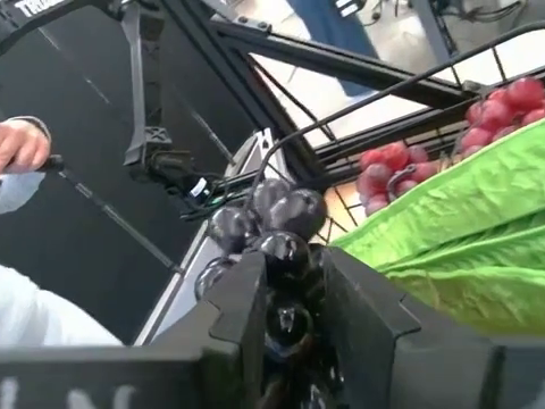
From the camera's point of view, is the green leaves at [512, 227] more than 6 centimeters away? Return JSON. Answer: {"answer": true}
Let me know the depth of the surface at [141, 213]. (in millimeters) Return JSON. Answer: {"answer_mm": 2190}
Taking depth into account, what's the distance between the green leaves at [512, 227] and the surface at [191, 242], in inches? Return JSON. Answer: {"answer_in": 94.9}
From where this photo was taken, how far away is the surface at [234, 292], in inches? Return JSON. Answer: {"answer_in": 3.0}
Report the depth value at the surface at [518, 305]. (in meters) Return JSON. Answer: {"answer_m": 0.118}
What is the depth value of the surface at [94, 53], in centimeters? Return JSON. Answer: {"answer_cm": 216.5}
